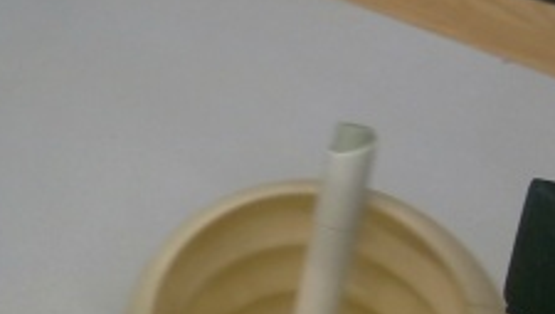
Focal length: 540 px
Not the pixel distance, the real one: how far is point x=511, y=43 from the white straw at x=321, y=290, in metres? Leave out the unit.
0.302
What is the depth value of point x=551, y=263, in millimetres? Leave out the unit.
87
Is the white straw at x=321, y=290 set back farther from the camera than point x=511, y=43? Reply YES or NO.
NO
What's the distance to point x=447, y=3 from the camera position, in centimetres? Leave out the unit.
42.9
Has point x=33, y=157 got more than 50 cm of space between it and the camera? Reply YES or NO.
NO
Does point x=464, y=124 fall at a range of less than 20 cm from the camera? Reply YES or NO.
NO
